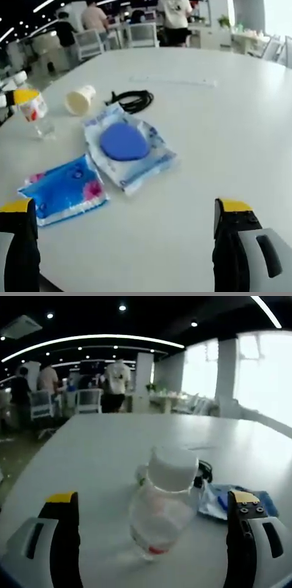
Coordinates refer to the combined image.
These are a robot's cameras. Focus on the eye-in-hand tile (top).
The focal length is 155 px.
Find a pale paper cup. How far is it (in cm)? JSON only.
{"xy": [80, 99], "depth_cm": 38.0}
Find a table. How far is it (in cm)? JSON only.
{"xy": [231, 129], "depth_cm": 26.3}
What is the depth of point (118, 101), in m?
0.42
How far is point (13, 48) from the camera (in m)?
3.44
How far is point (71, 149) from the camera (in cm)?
31.0
